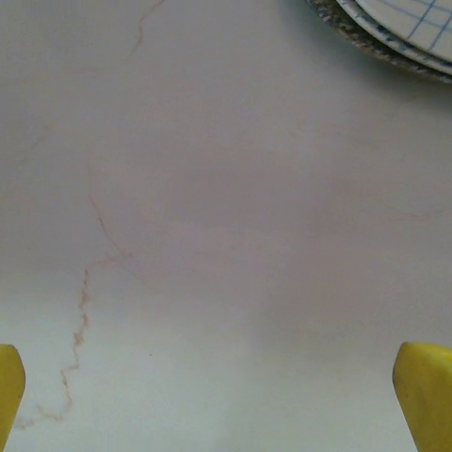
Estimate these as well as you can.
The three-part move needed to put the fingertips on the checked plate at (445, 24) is 131 mm right, 84 mm up and 160 mm forward.
